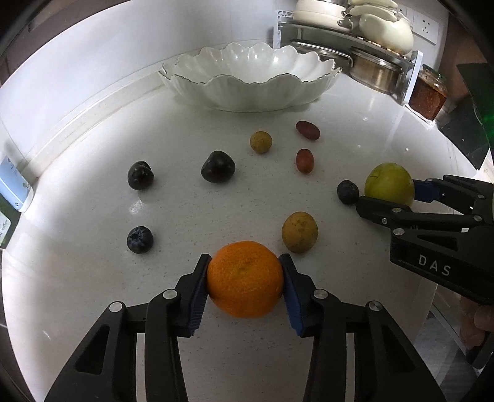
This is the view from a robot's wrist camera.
Query: Guess how far the orange is from the lens.
(a) 8.7 cm
(b) 4.1 cm
Result: (a)
Query: How wide is the yellow-brown fruit where the fingers would close on it?
(a) 2.6 cm
(b) 1.2 cm
Result: (a)
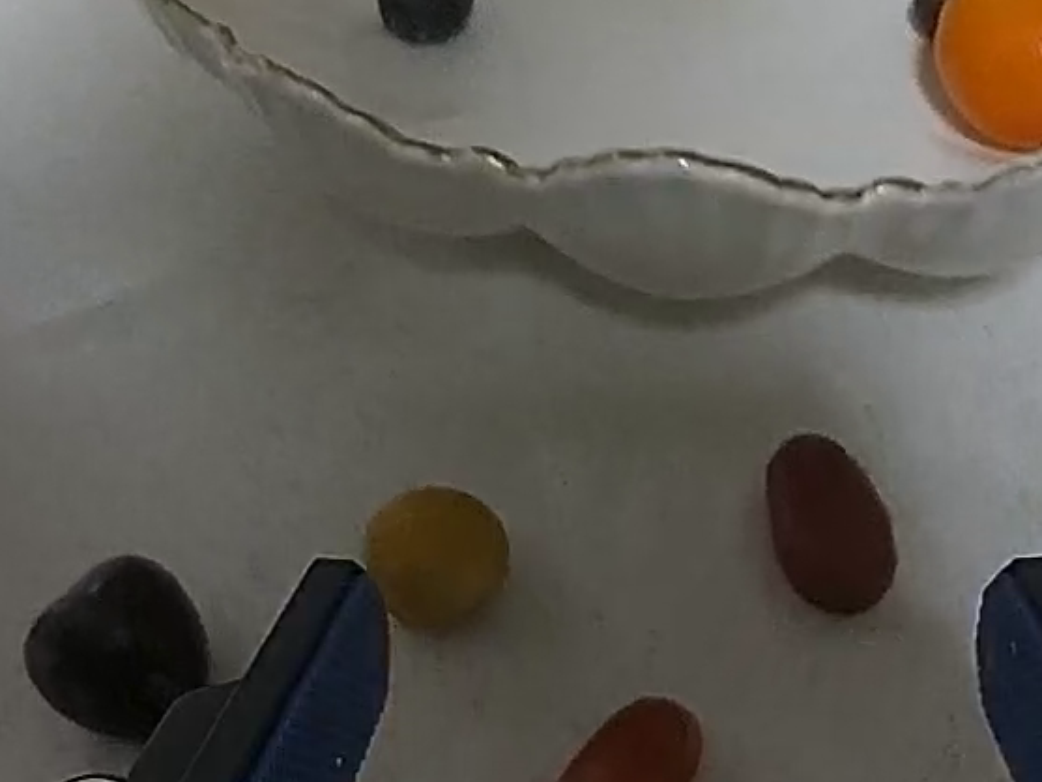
Query: Guess how far the yellow-brown round fruit at (x=438, y=552) is from the lens.
(a) 30.2 cm
(b) 16.8 cm
Result: (b)
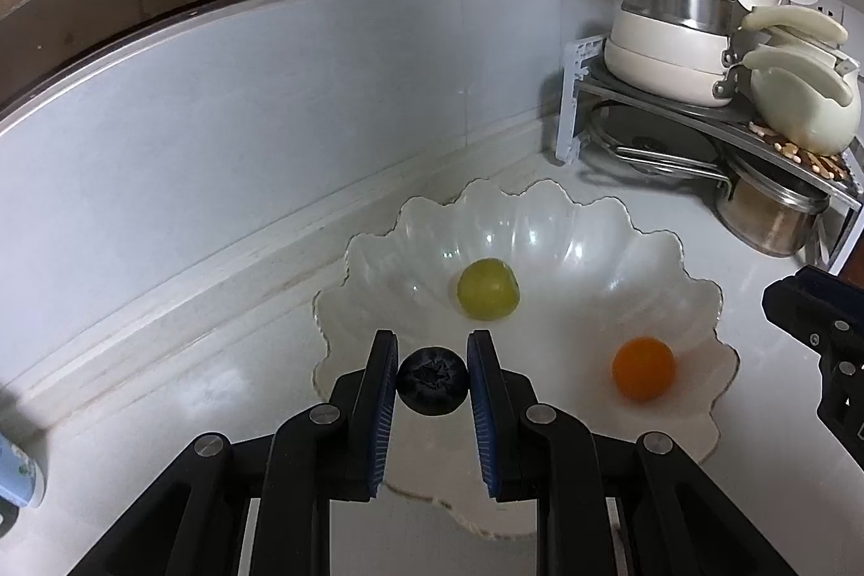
Query: Guess how far the dark blueberry is from the lens.
(a) 11.1 cm
(b) 24.2 cm
Result: (a)
